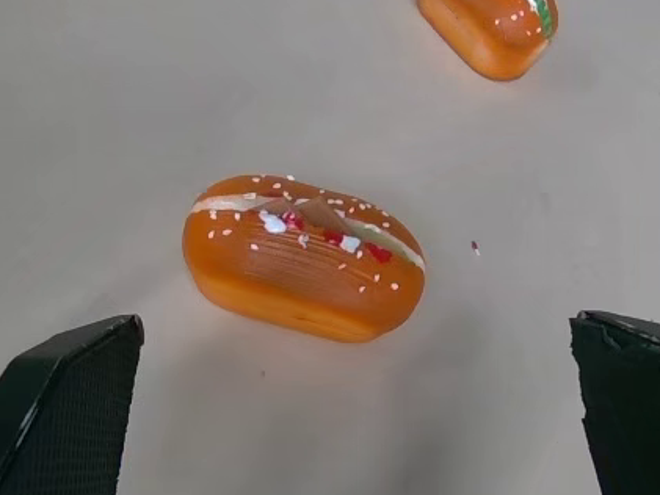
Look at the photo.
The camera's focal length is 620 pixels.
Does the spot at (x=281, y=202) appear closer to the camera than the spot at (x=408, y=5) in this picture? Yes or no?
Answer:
Yes.
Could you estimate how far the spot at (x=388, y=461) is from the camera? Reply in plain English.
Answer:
It's roughly 0.176 meters from the lens.
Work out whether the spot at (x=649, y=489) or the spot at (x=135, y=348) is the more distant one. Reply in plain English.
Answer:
I'd go with the spot at (x=135, y=348).
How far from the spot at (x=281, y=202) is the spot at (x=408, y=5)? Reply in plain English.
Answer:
I'd say 0.174 meters.
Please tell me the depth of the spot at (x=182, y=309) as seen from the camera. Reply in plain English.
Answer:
0.192 meters, roughly.
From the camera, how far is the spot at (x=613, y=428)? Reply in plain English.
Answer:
Around 0.087 meters.
